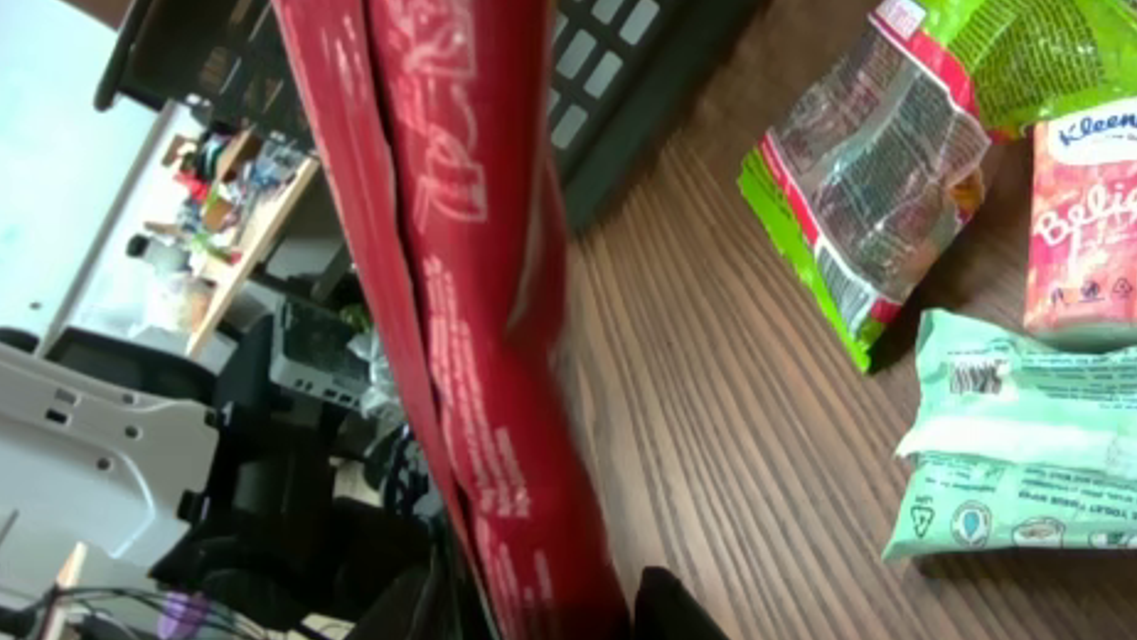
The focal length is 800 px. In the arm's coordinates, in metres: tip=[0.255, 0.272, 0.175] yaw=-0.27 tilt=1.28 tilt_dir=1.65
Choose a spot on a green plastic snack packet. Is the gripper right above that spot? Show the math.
Green plastic snack packet: at (1057, 13)
Where the gripper would land: below the image
Gap right in the image ≈ 0.077 m
Gap up in the image ≈ 0.193 m
Image right, in the arm's axes = (cos(yaw), sin(yaw)) = (cos(-0.27), sin(-0.27)) = (0.964, -0.267)
Image up, in the arm's axes = (-sin(yaw), cos(yaw)) = (0.267, 0.964)
Move = gap right × image right + gap up × image up = 0.077 × (0.964, -0.267) + 0.193 × (0.267, 0.964) = (0.126, 0.165) m
New position = tip + move = (0.255, 0.272) + (0.126, 0.165) = (0.381, 0.437) m
Length of the move = √(0.126² + 0.165²) = 0.208 m
Lined up (within 0.02 m)? 0.208 ≥ 0.02, so no
